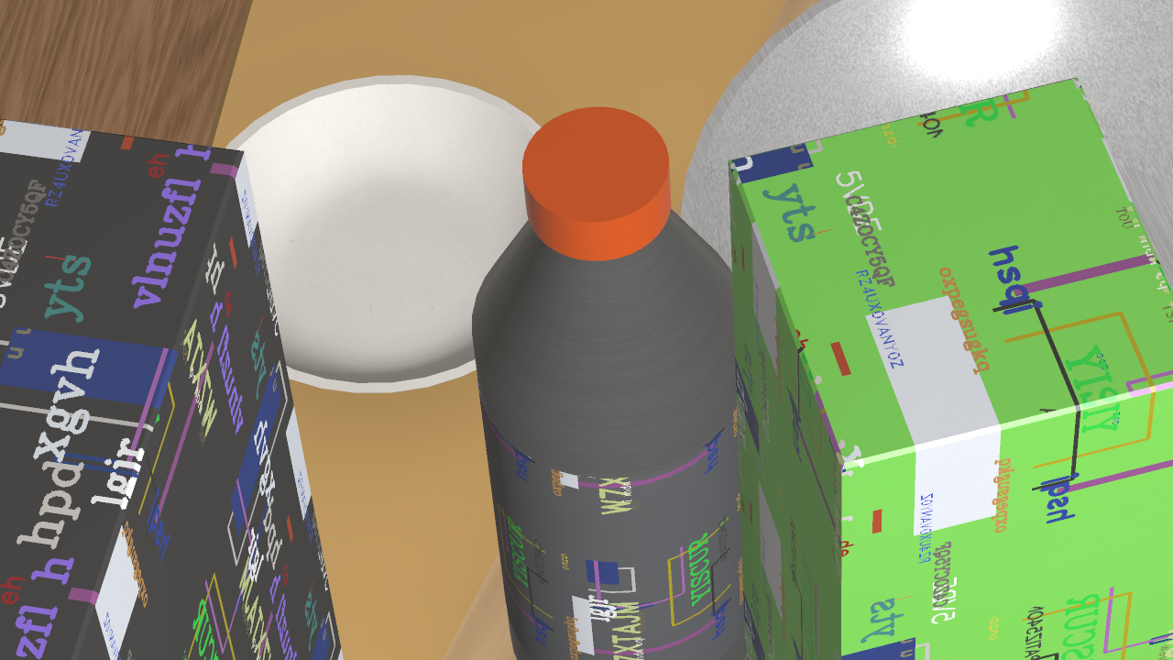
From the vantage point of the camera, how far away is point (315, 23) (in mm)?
1058

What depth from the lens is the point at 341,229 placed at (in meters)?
1.011

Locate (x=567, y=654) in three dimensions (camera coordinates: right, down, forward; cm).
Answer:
(-0.4, 7.5, 90.1)

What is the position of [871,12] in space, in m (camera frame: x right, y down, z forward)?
(0.073, -0.081, 1.000)

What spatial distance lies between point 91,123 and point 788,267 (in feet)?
3.893

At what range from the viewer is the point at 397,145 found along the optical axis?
3.352 feet

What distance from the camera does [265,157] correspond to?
101.3 centimetres

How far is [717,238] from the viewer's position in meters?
0.964

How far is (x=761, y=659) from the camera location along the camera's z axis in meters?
0.869

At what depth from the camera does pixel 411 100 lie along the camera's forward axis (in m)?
1.020

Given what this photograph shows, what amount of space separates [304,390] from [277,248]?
43 mm

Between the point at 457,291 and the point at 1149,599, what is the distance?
0.276 meters

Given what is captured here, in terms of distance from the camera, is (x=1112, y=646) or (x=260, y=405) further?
(x=1112, y=646)

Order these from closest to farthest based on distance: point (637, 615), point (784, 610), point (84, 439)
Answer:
point (84, 439)
point (784, 610)
point (637, 615)

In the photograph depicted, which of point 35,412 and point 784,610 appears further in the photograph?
point 784,610

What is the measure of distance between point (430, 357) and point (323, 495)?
1.82 inches

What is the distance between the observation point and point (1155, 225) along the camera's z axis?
0.995 m
